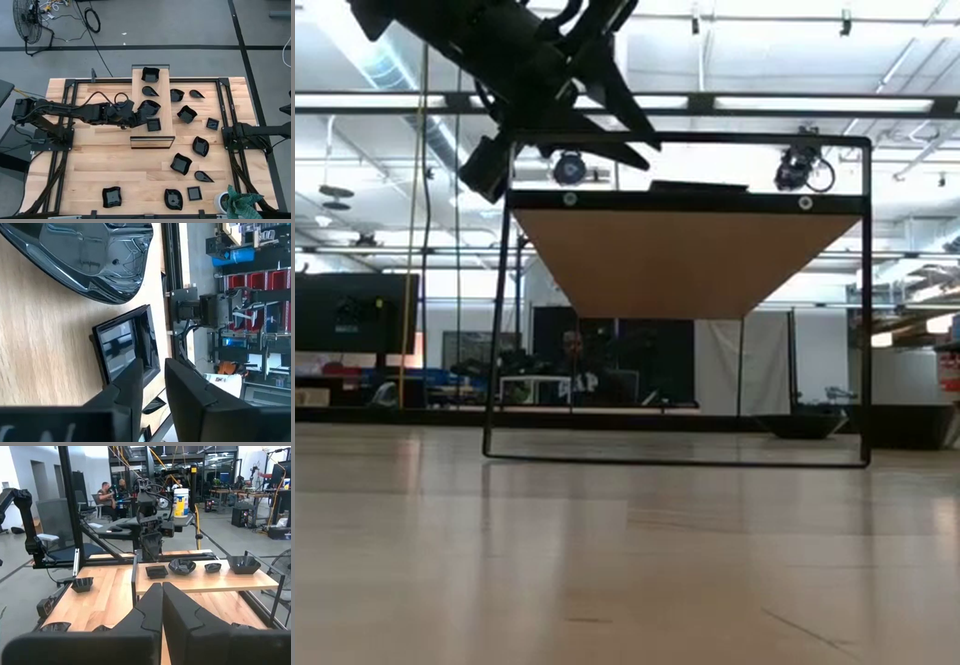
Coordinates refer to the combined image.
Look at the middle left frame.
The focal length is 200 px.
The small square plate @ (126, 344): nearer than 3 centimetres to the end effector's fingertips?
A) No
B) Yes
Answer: A
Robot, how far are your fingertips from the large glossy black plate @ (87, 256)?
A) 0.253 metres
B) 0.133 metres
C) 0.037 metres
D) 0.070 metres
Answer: D
